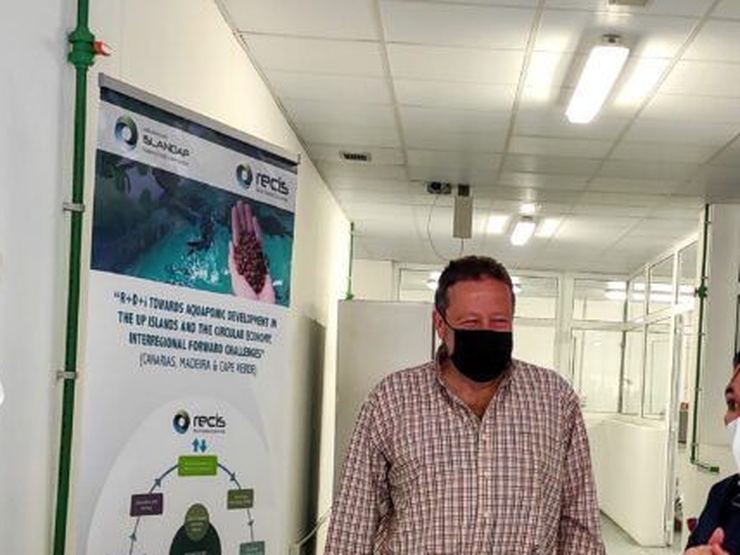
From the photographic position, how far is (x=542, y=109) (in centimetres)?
527

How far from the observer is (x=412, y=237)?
10.2 metres

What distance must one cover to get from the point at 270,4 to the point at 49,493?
221 cm

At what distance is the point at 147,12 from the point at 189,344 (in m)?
1.21

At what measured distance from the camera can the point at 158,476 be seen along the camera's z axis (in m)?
2.51

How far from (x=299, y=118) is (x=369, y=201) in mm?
2574

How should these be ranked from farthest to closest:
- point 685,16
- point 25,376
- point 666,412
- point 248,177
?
point 666,412 > point 685,16 > point 248,177 > point 25,376

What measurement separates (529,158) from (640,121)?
3.79 feet

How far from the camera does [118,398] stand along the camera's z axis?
241cm

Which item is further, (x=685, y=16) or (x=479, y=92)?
(x=479, y=92)

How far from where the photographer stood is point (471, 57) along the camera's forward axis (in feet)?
14.8

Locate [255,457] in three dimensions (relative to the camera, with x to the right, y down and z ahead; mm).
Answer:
(-312, 502, 2783)

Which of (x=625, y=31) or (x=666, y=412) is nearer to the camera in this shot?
(x=625, y=31)

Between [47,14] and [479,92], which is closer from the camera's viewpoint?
[47,14]

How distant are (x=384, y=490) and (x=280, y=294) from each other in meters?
0.78

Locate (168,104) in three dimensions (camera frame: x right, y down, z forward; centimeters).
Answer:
(-48, -42, 259)

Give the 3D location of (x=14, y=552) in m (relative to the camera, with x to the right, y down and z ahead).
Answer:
(-0.82, 0.65, 2.39)

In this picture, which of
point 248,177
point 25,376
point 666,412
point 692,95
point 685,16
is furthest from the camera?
point 666,412

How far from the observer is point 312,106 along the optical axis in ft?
18.2

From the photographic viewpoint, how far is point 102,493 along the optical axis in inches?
93.1

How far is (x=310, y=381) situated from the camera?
682 cm

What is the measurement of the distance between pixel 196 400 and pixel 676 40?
2589mm

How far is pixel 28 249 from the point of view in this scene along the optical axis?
2482mm
